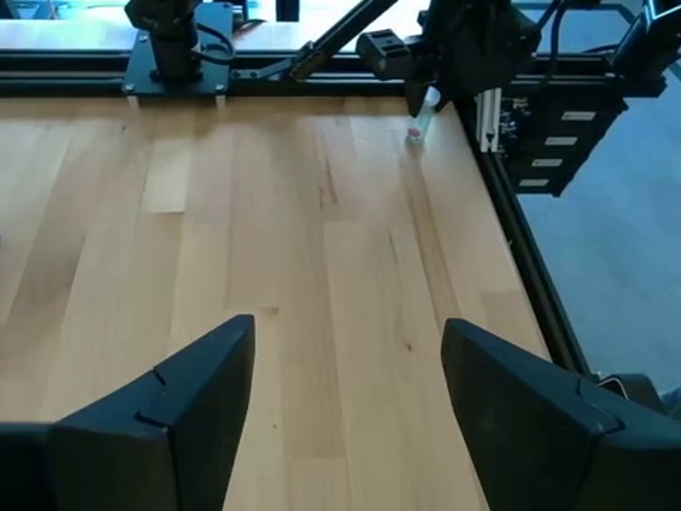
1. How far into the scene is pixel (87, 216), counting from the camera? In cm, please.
Roughly 44.9 cm
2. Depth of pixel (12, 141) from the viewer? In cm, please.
Roughly 49.9 cm
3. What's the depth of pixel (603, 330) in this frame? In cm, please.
Roughly 138.1 cm
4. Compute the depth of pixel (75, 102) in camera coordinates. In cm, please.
Roughly 54.8 cm
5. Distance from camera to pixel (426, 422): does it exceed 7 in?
Yes
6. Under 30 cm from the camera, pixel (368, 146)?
No
